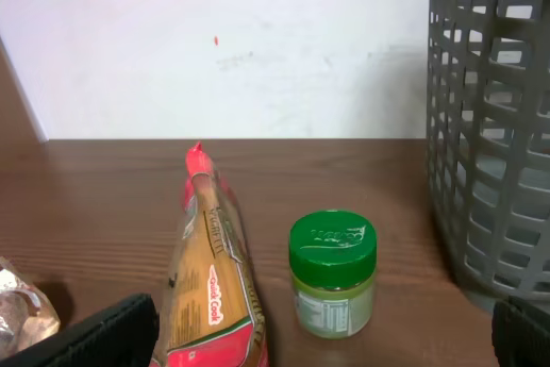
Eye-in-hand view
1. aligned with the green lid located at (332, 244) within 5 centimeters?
No
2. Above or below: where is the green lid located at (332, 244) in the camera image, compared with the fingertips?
The green lid located at (332, 244) appears above the fingertips in the camera image.
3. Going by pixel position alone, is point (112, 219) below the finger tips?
No.
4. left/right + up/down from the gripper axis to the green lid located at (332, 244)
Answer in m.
Go 0.007 meters right and 0.070 meters down.
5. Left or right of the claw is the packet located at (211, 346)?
From what I can see, left.
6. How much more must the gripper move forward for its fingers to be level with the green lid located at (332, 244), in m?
It's 0.135 meters.
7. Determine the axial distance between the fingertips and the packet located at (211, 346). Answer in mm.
88 millimeters from the fingertips.
